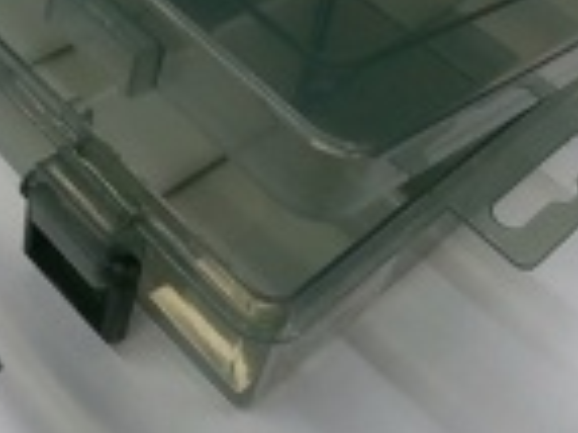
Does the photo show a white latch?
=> nope
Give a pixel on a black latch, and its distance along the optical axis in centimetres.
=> column 70, row 261, 15.2 cm
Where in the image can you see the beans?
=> I can't find the beans in this picture.
